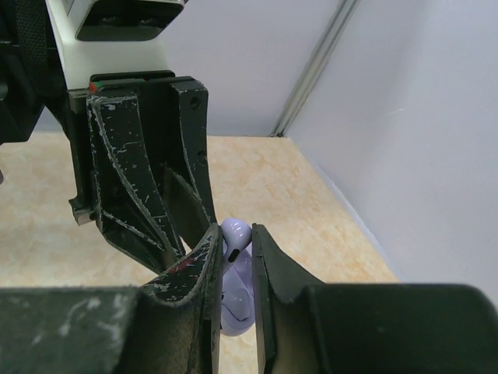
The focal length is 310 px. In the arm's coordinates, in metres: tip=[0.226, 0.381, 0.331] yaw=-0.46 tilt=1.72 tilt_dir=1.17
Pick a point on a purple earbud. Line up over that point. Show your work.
Purple earbud: pixel (236, 231)
Going straight down, the gripper lands at: (241, 230)
Error right in the image ~ -0.004 m
Error up in the image ~ -0.007 m
Image right, in the arm's axes = (cos(yaw), sin(yaw)) = (cos(-0.46), sin(-0.46)) = (0.896, -0.444)
Image up, in the arm's axes = (-sin(yaw), cos(yaw)) = (0.444, 0.896)
Move = error right * image right + error up * image up = -0.004 * (0.896, -0.444) + (-0.007) * (0.444, 0.896) = (-0.007, -0.004) m
Target = tip + move = (0.226, 0.381) + (-0.007, -0.004) = (0.219, 0.377) m
Length of the move = sqrt((-0.007)**2 + (-0.004)**2) = 0.008 m
Lined up already (within 0.02 m)? 0.008 < 0.02, so yes
